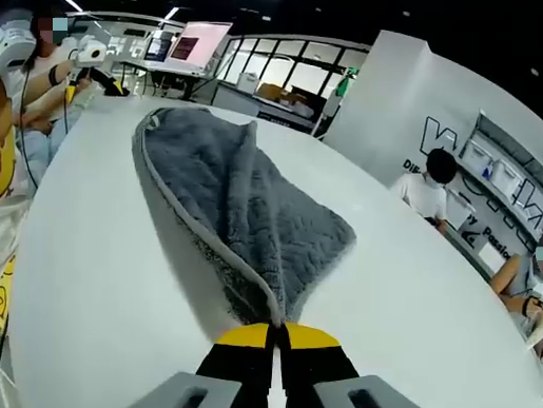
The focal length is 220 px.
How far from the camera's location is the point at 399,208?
0.760 metres

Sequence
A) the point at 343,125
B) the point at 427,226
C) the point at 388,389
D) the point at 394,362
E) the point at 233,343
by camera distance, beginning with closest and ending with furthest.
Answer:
the point at 388,389
the point at 233,343
the point at 394,362
the point at 427,226
the point at 343,125

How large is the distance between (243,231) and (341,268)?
0.145 m

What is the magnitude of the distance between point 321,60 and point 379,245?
489.2cm

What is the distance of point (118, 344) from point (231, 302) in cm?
9.8

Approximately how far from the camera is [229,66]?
577.3 centimetres

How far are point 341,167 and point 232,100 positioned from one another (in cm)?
227.3

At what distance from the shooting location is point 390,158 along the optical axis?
2678 mm

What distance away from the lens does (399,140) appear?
2563 millimetres

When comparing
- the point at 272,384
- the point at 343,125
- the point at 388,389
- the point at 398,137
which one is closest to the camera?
the point at 388,389

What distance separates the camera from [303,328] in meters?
0.096

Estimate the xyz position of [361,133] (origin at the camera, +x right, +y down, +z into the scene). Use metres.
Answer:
(1.253, -1.014, 2.849)

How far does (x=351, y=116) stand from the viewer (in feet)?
9.457

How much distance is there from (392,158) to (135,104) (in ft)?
9.744

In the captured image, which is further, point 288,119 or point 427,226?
point 288,119

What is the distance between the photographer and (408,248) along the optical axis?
1.453ft

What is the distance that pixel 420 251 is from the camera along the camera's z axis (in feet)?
1.528

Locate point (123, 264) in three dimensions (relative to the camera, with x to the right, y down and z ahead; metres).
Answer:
(-0.123, 0.048, 0.150)

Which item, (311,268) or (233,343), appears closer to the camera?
(233,343)

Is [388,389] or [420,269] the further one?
[420,269]

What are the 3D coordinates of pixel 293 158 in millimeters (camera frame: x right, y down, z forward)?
(64, -134, 643)

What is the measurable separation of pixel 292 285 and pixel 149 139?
32.1 centimetres

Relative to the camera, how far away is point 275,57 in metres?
4.889
